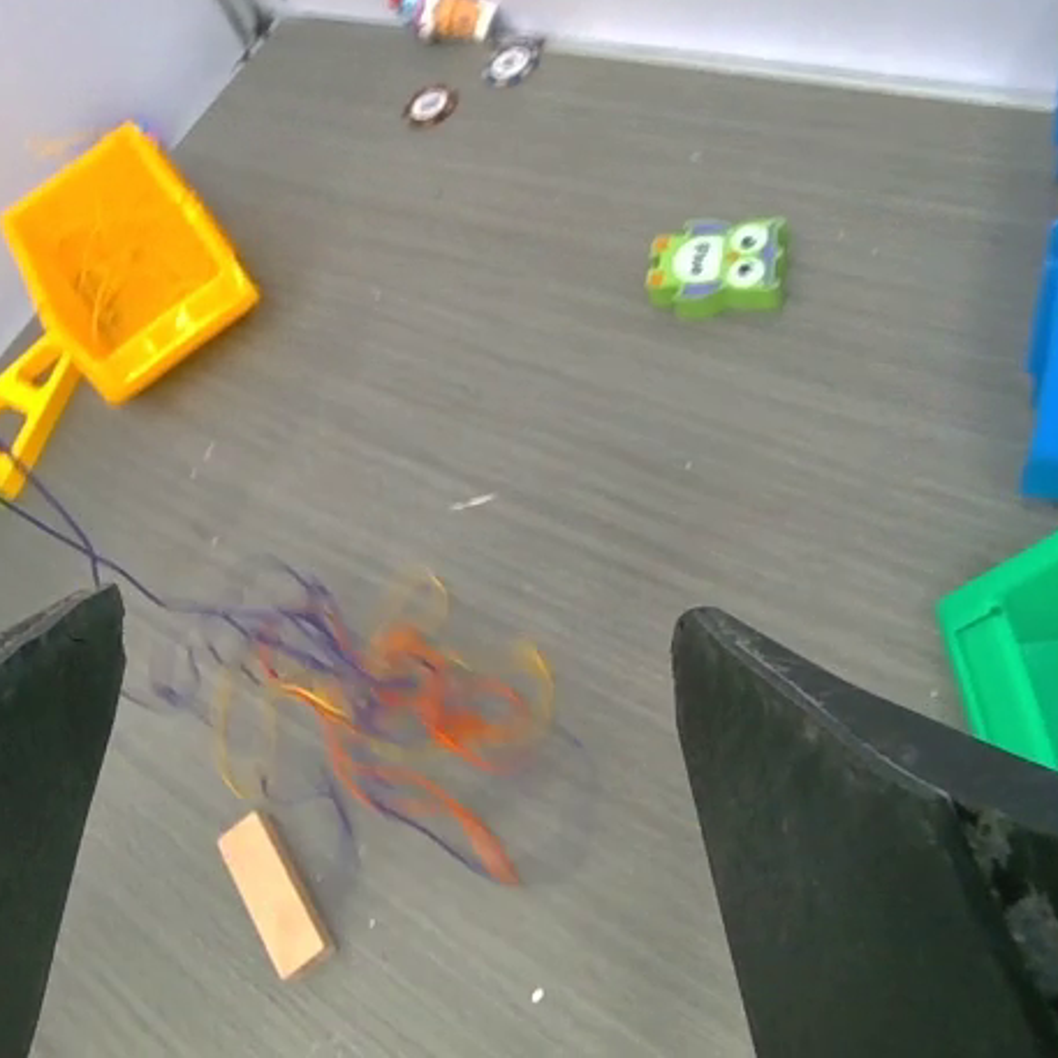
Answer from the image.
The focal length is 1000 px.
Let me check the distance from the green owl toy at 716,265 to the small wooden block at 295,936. As the crow flies, the green owl toy at 716,265 to the small wooden block at 295,936 is 394 mm.
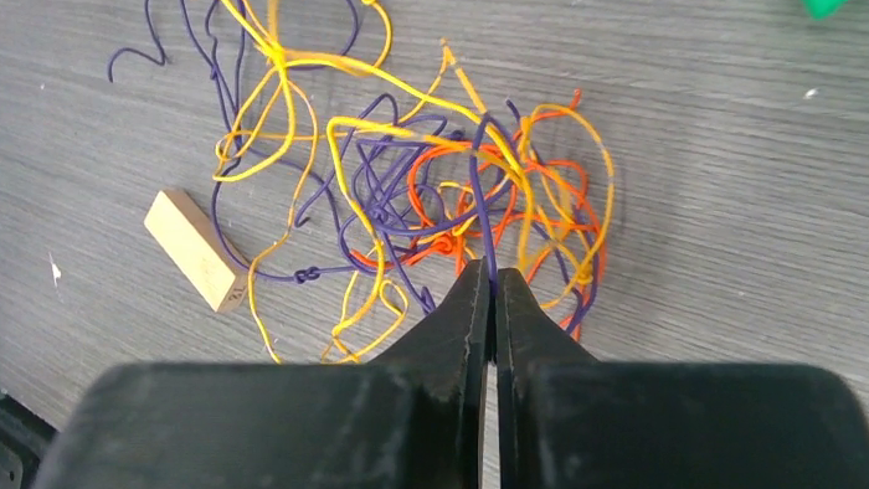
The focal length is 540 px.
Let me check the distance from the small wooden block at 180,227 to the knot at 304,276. As the crow flies, the small wooden block at 180,227 to the knot at 304,276 is 80 mm.
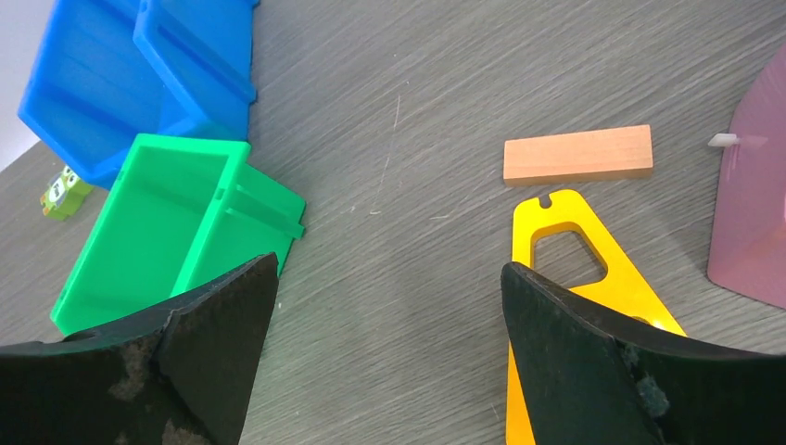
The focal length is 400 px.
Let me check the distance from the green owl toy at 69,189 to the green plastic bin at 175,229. As the crow flies, the green owl toy at 69,189 to the green plastic bin at 175,229 is 223 mm.
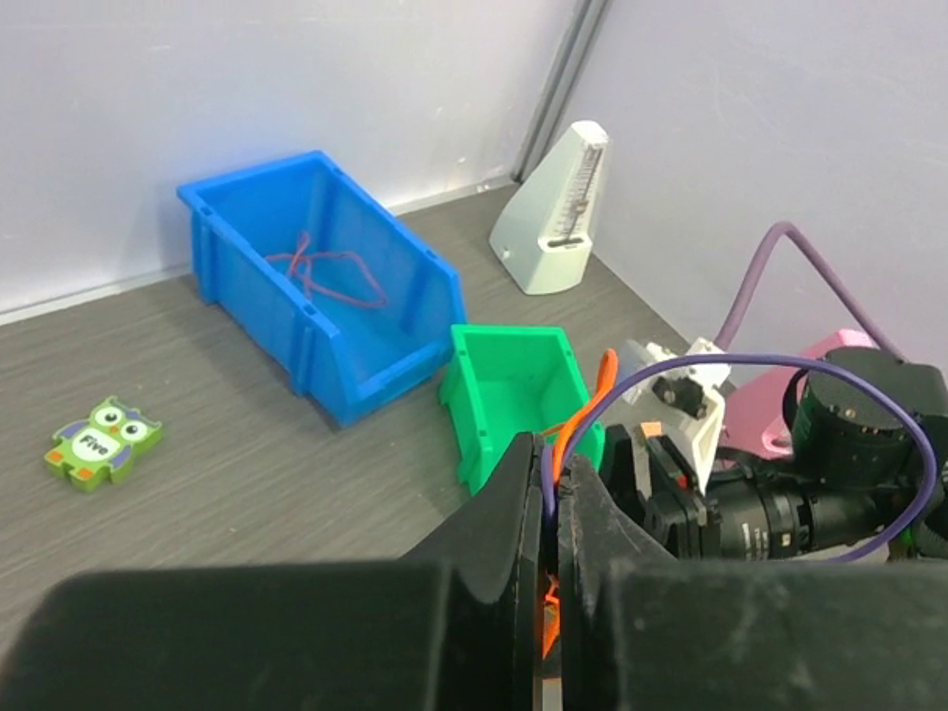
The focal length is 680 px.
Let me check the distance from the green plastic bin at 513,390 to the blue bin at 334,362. As the crow flies, the green plastic bin at 513,390 to the blue bin at 334,362 is 216 mm.
